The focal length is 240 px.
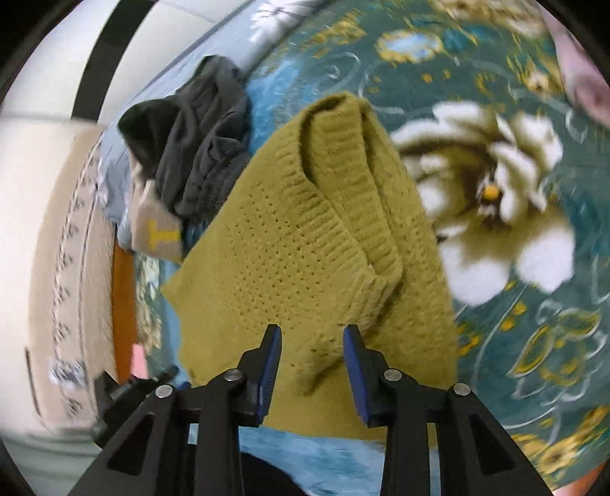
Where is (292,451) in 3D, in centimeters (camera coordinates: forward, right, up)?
(21.4, -2.0, -21.4)

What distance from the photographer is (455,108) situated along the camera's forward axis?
12.7 centimetres

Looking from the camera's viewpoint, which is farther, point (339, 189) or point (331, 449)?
point (331, 449)

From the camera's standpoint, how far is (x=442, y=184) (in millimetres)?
139

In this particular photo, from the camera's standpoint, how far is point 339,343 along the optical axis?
15.6cm

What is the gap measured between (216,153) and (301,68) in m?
0.187

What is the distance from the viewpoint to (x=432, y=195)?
0.144m

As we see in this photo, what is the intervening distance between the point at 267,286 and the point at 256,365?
0.119m

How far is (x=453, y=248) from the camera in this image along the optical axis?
13.3cm

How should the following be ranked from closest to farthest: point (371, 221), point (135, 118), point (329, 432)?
point (371, 221)
point (329, 432)
point (135, 118)

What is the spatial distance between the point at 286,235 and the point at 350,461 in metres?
0.220

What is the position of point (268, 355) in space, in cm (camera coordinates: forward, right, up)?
(9.2, -1.7, -3.6)

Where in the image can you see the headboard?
[57,267]

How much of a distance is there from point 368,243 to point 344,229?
1.9cm

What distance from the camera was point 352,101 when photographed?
140 mm

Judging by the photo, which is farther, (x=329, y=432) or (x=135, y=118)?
(x=135, y=118)

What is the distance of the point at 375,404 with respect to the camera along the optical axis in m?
0.067

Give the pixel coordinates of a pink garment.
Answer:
(583, 76)

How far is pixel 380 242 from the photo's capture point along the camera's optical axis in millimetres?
146
